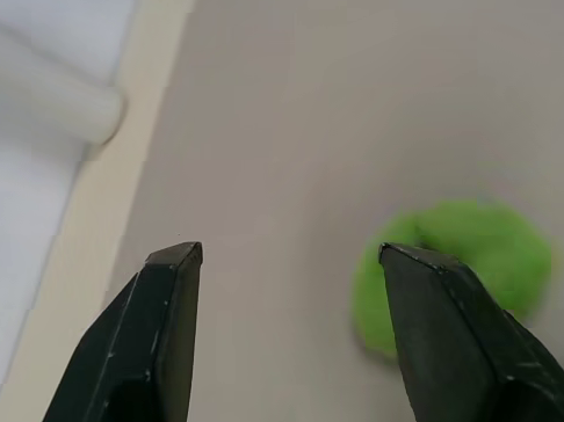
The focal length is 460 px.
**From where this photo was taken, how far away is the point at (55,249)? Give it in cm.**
Looks like 58.8 cm.

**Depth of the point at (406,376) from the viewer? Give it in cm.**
Close to 8.9 cm.

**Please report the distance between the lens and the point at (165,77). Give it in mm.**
That's 522 mm.

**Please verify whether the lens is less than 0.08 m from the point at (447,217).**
No

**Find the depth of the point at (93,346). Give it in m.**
Its depth is about 0.062 m.

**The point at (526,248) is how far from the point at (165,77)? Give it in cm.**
roughly 45.8 cm

